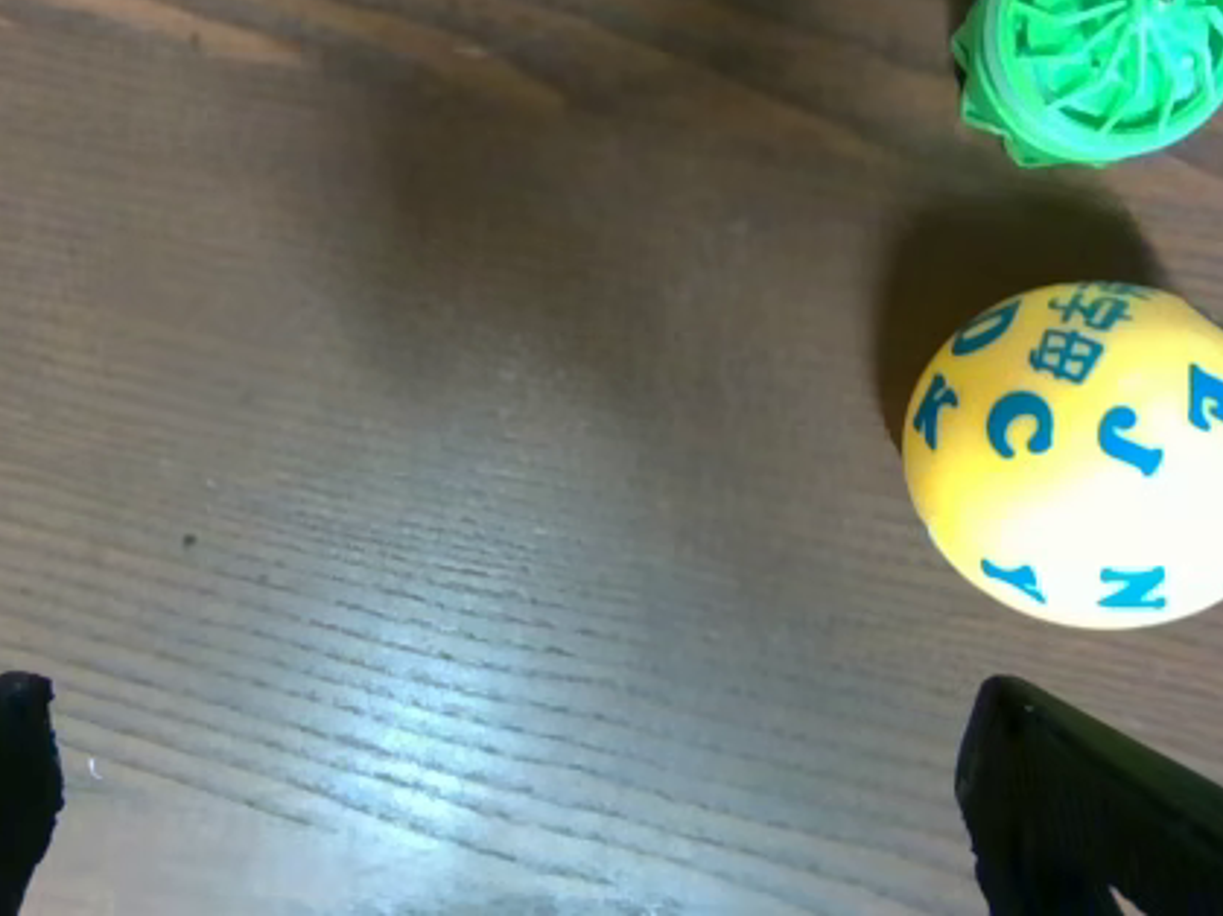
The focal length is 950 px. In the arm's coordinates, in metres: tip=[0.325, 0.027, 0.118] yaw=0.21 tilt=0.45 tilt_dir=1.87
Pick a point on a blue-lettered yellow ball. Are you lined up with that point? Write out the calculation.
Blue-lettered yellow ball: pixel (1101, 436)
Spot straight below the gripper: (515, 531)
Offset right in the picture: about 0.099 m
Offset up in the picture: about 0.027 m
Picture right, in the arm's axes = (cos(yaw), sin(yaw)) = (cos(0.21), sin(0.21)) = (0.978, 0.208)
Picture up, in the arm's axes = (-sin(yaw), cos(yaw)) = (-0.208, 0.978)
Move = offset right * picture right + offset up * picture up = 0.099 * (0.978, 0.208) + 0.027 * (-0.208, 0.978) = (0.091, 0.047) m
Target = tip + move = (0.325, 0.027) + (0.091, 0.047) = (0.416, 0.074) m
Distance to move = sqrt(0.091^2 + 0.047^2) = 0.102 m
Lined up (within 0.02 m)? 0.102 >= 0.02, so no
